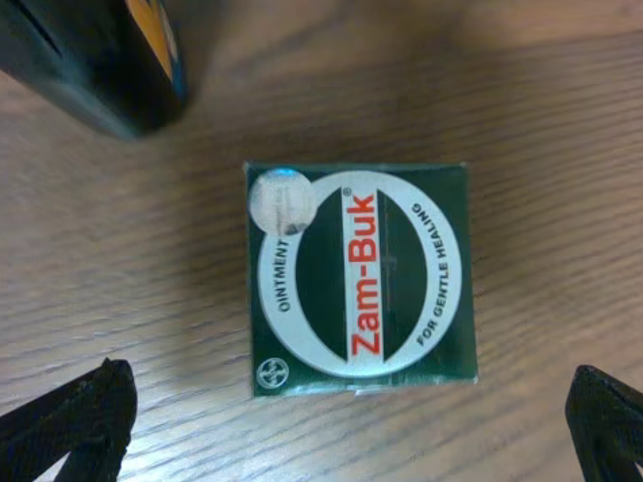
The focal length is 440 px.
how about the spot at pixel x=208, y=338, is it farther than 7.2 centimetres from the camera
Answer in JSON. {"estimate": true}
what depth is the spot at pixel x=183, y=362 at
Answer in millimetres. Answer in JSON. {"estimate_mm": 138}
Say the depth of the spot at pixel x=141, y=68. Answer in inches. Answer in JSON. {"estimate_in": 4.0}
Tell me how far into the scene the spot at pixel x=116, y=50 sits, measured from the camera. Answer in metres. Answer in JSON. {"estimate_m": 0.090}
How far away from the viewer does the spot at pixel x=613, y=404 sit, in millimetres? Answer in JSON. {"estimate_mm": 77}
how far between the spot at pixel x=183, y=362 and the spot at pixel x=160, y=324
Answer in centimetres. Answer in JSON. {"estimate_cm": 1.4}
